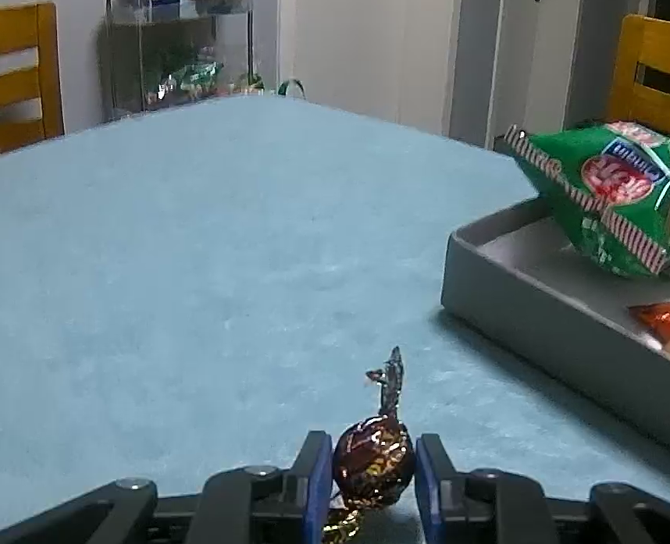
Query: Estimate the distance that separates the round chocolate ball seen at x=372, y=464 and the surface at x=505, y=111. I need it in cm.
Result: about 309.9 cm
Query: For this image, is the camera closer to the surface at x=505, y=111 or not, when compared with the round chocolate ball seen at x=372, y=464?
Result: no
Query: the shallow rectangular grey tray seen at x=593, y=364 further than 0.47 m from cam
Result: no
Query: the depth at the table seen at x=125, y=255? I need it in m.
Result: about 0.322 m
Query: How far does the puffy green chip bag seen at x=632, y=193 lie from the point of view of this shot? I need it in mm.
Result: about 257 mm
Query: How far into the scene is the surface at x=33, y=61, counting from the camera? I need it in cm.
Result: about 116.6 cm
